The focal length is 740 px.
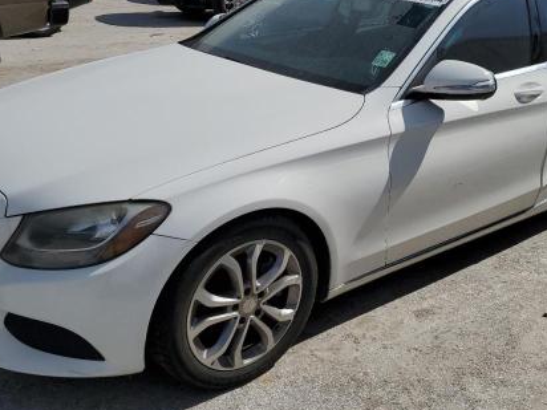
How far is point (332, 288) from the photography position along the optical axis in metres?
3.20

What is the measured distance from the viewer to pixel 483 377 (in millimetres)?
3092

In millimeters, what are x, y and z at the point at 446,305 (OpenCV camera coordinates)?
(862, 502, 3637)

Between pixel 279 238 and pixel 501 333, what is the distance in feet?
4.16

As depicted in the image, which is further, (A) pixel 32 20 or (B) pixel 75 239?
(A) pixel 32 20

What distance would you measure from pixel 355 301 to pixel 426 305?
1.17 feet

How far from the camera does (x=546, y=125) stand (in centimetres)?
387

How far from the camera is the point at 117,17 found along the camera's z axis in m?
12.9

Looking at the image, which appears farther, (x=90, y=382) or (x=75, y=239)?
(x=90, y=382)

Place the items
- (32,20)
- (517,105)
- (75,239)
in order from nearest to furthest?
1. (75,239)
2. (517,105)
3. (32,20)

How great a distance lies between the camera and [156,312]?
2667 mm

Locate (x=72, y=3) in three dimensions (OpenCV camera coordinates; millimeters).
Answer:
(-2633, -2651, 9840)

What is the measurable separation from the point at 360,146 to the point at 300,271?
0.57 meters

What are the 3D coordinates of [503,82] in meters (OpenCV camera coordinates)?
(1.16, -0.62, 3.67)

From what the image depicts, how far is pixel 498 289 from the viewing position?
150 inches

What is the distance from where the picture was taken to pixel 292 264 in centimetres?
298

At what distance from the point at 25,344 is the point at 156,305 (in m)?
0.47

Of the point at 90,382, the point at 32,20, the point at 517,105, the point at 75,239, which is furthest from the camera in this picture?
the point at 32,20

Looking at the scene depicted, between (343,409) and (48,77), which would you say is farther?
(48,77)

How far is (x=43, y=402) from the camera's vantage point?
2896 millimetres

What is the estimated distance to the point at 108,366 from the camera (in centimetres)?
265

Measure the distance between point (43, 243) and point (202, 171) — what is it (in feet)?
1.95

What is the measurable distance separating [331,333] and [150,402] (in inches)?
35.5
